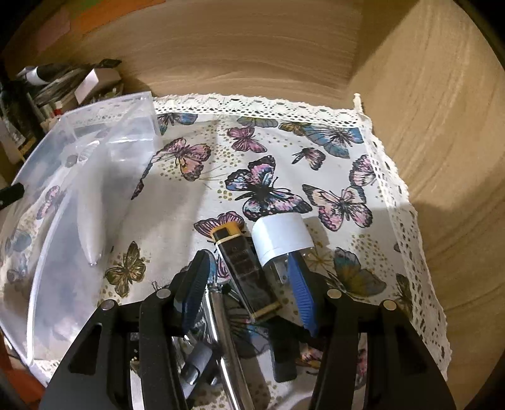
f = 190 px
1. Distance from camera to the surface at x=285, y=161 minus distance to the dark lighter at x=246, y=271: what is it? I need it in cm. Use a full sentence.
Subtracting the depth of the dark lighter at x=246, y=271 from that of the surface at x=285, y=161 gives 7.6 centimeters.
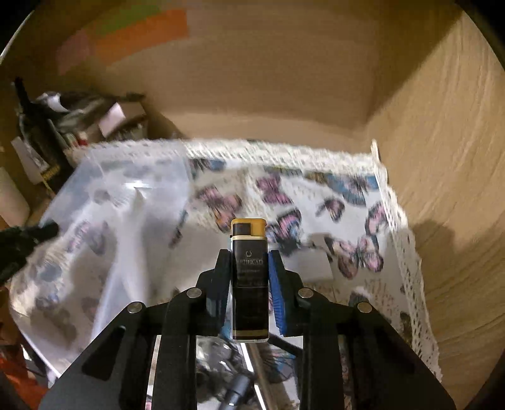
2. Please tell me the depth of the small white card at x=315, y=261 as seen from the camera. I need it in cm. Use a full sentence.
The camera is separated from the small white card at x=315, y=261 by 18.7 centimeters.
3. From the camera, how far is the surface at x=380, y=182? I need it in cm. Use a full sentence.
The range from the camera to the surface at x=380, y=182 is 22.2 centimeters.
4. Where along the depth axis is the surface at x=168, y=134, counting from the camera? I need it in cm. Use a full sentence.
The range from the camera to the surface at x=168, y=134 is 36.1 centimeters.
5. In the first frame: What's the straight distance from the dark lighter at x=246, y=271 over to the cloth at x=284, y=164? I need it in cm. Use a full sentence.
Going straight from the dark lighter at x=246, y=271 to the cloth at x=284, y=164 covers 12.3 centimeters.
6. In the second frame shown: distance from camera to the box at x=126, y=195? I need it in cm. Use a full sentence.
In camera coordinates, the box at x=126, y=195 has a depth of 20.1 centimeters.
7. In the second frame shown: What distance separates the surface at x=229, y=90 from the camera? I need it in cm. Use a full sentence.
The z-distance from the camera to the surface at x=229, y=90 is 28.9 centimeters.
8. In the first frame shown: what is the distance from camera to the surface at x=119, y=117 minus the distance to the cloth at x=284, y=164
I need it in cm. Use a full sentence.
The distance from the camera to the surface at x=119, y=117 minus the distance to the cloth at x=284, y=164 comes out to 3.9 centimeters.
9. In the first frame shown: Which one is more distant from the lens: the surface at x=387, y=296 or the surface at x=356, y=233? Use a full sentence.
Out of the surface at x=387, y=296 and the surface at x=356, y=233, the one further from the camera is the surface at x=356, y=233.
